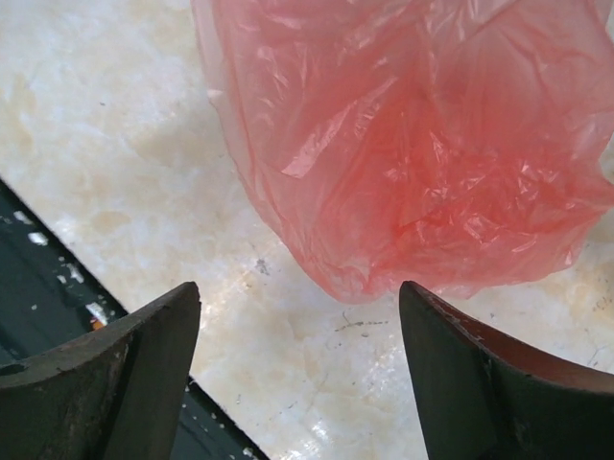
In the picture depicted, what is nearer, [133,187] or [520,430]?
[520,430]

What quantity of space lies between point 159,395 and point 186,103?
201 millimetres

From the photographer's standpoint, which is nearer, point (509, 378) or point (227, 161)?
point (509, 378)

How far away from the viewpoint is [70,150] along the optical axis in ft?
0.857

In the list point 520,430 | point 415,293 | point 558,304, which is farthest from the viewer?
point 558,304

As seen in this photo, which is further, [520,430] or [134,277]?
[134,277]

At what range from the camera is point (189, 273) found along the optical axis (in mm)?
255

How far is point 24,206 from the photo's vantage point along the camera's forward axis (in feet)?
0.852

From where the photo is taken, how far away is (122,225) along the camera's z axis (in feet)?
0.846

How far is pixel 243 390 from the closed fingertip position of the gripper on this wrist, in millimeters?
132

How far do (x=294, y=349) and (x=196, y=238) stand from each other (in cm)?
9.1

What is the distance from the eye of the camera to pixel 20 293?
0.253m

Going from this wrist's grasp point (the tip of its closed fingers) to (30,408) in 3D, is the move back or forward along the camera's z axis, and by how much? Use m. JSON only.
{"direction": "back", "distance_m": 0.092}

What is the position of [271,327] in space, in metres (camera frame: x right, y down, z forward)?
(-0.021, 0.059, 0.252)

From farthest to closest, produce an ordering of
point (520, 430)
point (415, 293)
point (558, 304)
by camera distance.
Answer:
1. point (558, 304)
2. point (415, 293)
3. point (520, 430)

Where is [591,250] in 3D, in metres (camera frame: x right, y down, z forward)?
(0.175, 0.013, 0.251)

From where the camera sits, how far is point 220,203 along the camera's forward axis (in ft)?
0.844

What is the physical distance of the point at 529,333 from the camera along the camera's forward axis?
0.249 meters

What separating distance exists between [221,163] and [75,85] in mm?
107

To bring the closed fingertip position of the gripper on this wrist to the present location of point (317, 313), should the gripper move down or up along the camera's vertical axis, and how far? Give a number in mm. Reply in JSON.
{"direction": "down", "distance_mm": 30}

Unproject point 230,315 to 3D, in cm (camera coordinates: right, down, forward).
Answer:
(-4.7, 5.2, 25.3)

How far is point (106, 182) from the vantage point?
10.22 inches

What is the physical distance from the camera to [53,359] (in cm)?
8.0

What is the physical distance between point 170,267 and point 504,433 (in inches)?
8.65

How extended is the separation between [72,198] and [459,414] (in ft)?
0.833

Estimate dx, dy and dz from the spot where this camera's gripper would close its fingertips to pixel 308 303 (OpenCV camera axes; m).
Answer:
(0.004, 0.023, 0.104)
